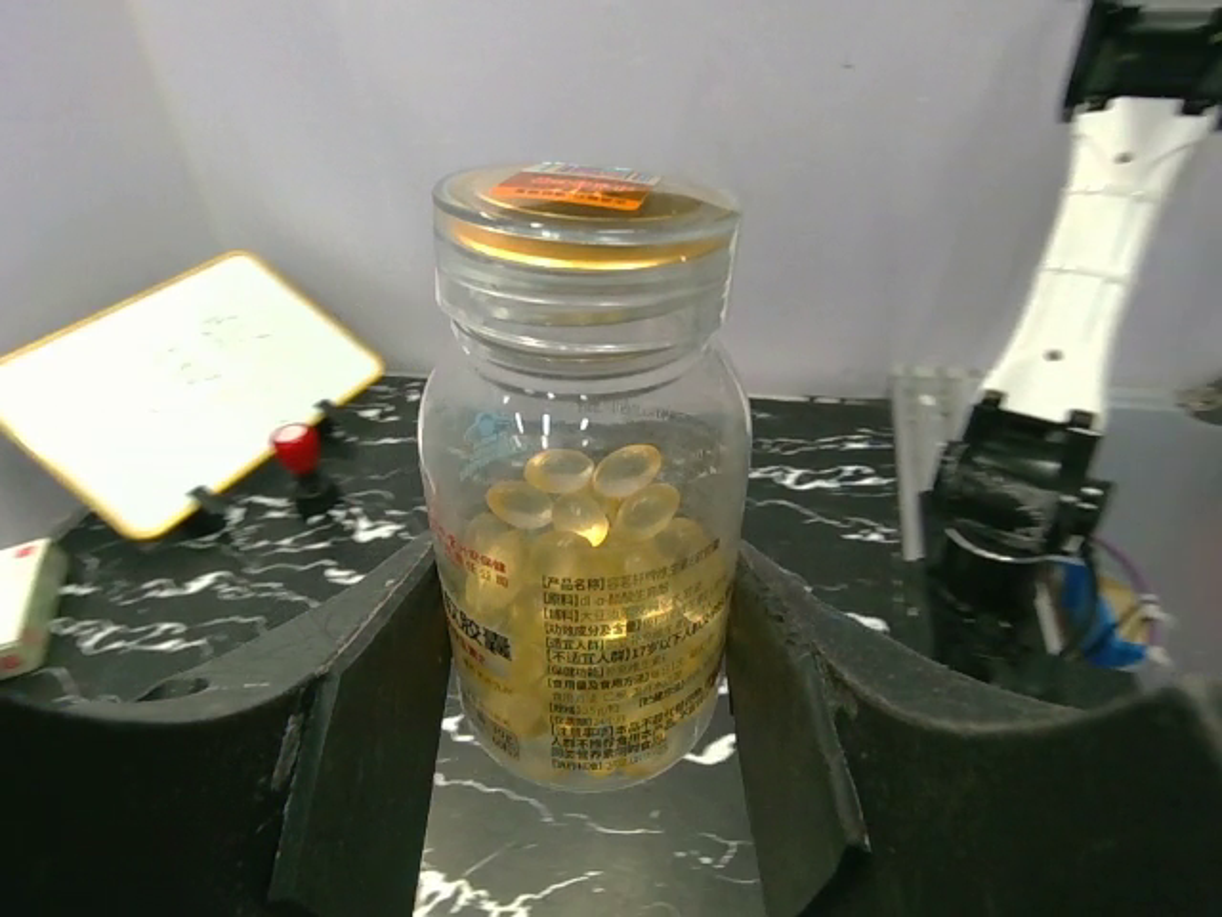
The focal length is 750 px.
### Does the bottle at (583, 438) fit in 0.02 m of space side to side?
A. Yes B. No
B.

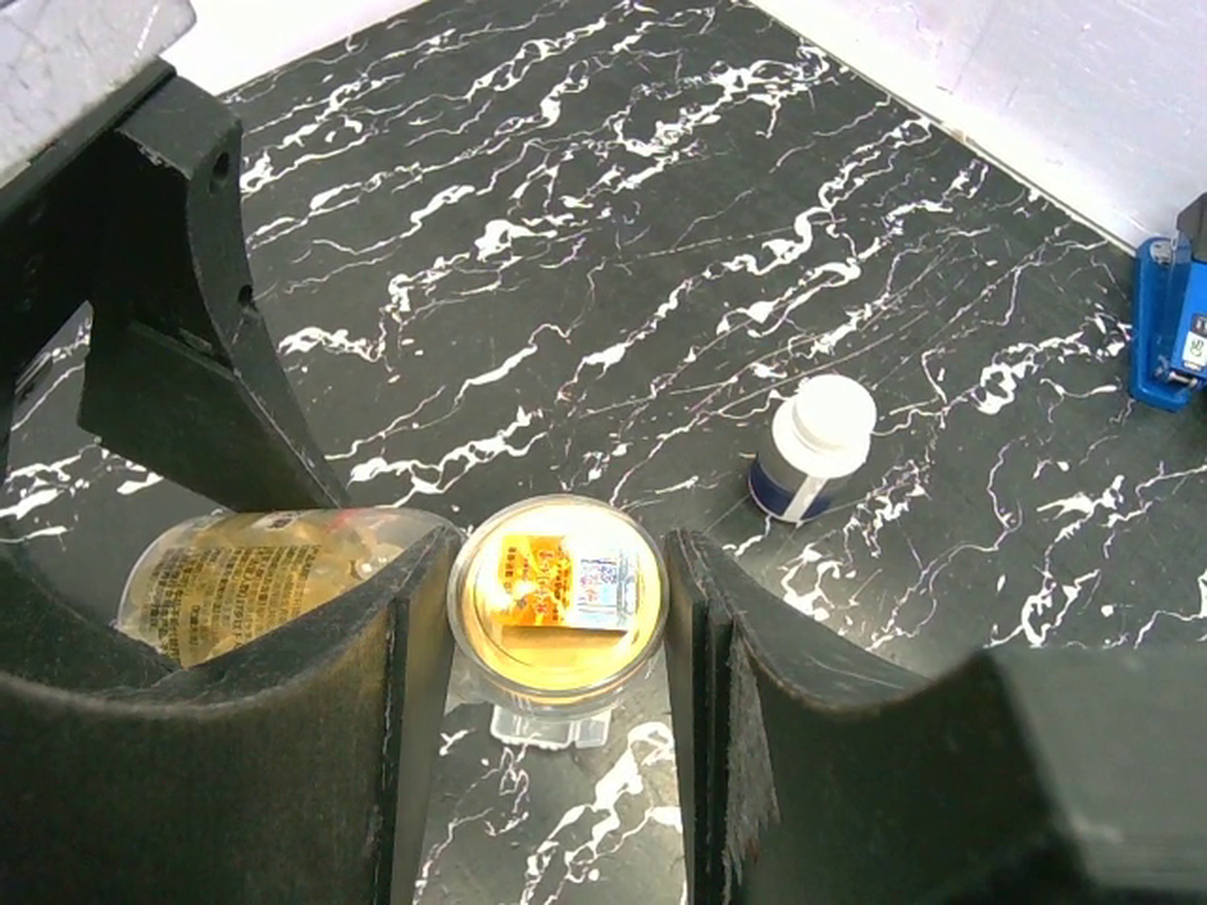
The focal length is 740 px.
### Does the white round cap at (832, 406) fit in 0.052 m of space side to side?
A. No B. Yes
B.

